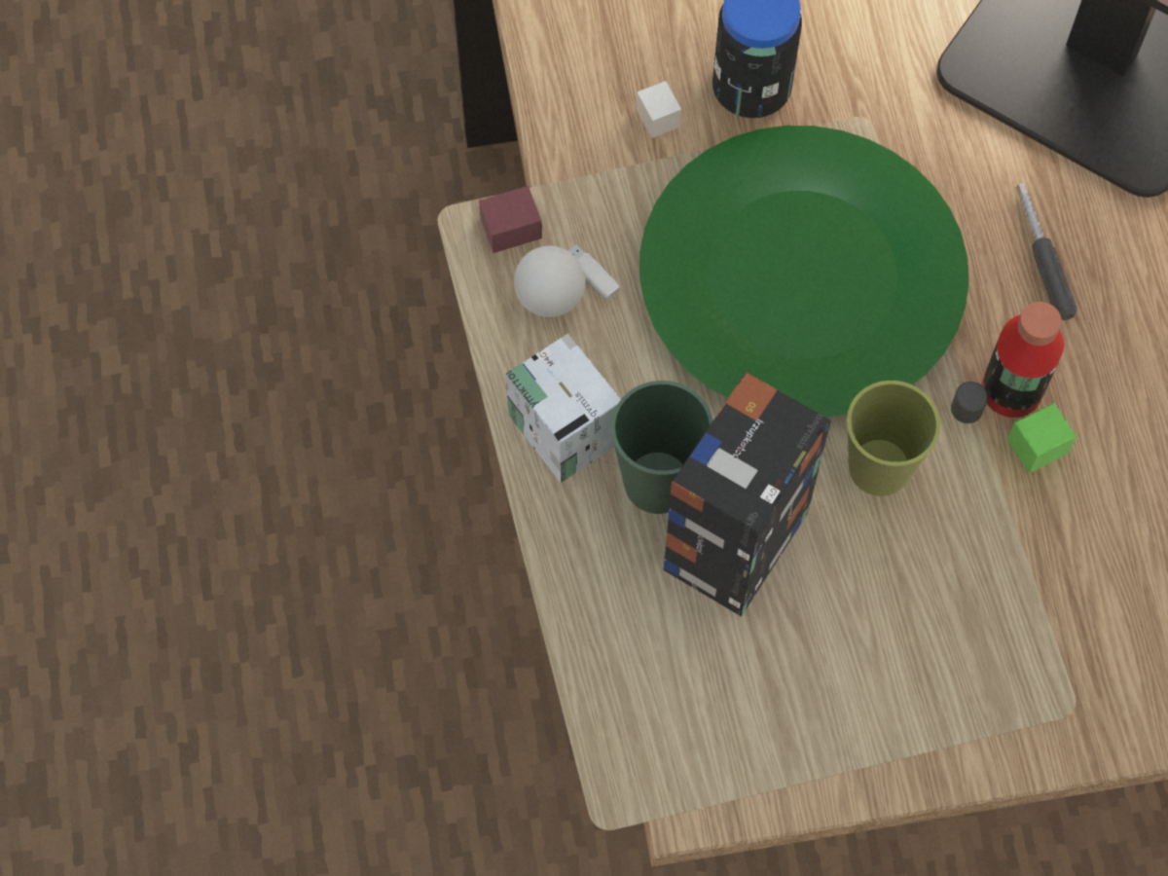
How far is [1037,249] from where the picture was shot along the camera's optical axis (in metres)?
1.823

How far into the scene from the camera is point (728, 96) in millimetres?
1865

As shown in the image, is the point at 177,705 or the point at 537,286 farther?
the point at 177,705

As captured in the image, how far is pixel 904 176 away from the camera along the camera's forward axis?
6.065 feet

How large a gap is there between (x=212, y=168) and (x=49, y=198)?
0.667 feet

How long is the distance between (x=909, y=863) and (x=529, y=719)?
44.6 centimetres

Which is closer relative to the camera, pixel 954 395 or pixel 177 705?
pixel 954 395

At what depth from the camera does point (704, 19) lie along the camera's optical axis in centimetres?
192.6

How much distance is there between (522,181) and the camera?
279.9 cm

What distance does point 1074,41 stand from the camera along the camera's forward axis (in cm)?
189.3

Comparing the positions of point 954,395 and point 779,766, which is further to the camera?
point 954,395

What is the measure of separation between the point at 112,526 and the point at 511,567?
465 millimetres

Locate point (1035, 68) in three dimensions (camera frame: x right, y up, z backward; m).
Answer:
(0.378, 0.310, -1.895)

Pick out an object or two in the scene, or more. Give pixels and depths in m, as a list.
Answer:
- ball (549, 281): 1.765 m
- cylinder (968, 402): 1.753 m

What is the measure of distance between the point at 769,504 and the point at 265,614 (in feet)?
3.743

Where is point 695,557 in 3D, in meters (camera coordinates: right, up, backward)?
(0.082, -0.088, -1.660)

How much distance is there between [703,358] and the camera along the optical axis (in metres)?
1.784

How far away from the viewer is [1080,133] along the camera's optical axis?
1.870 meters
